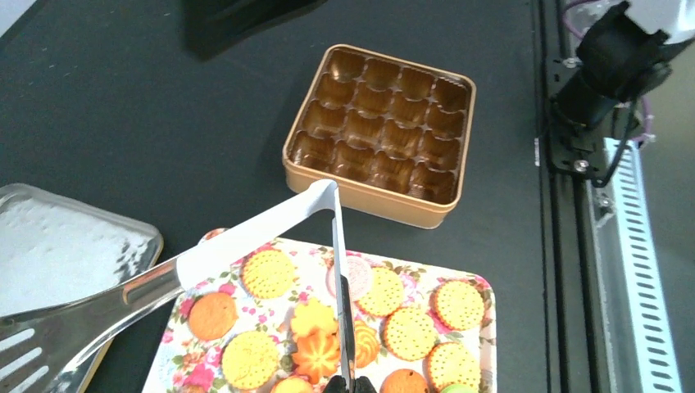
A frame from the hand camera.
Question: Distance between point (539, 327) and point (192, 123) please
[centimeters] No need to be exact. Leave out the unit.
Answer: 44

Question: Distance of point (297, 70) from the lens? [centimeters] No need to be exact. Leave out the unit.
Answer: 47

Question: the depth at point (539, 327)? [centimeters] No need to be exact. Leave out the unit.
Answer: 35

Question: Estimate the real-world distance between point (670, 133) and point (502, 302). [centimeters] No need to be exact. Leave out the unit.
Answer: 36

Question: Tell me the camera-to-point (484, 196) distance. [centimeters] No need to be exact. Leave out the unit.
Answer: 41

